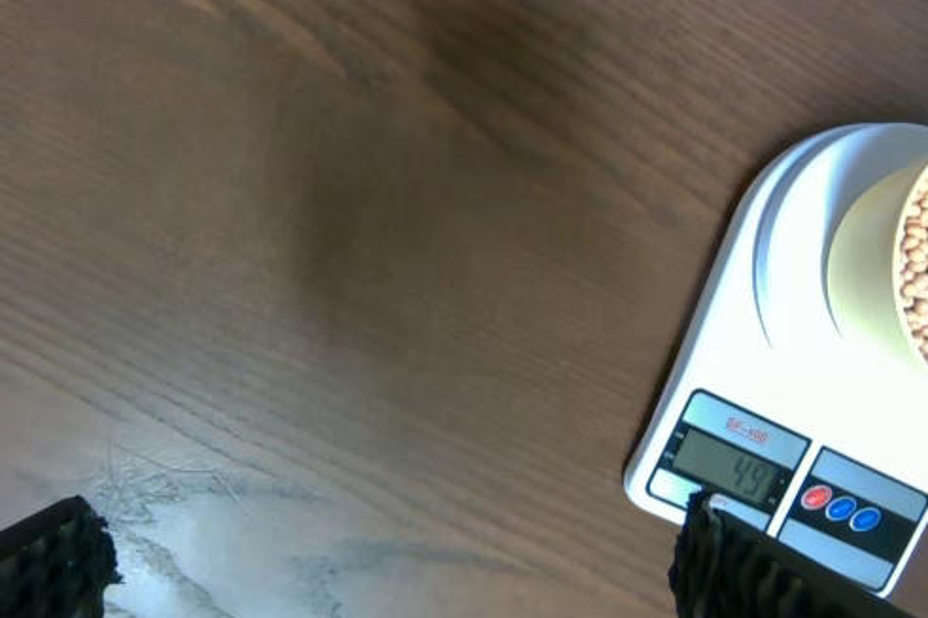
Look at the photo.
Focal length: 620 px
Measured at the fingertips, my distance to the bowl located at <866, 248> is twenty-five centimetres.
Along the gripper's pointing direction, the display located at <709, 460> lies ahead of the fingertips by sixteen centimetres.
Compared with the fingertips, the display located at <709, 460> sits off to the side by fourteen centimetres to the right.
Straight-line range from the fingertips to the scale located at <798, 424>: twenty-seven centimetres.
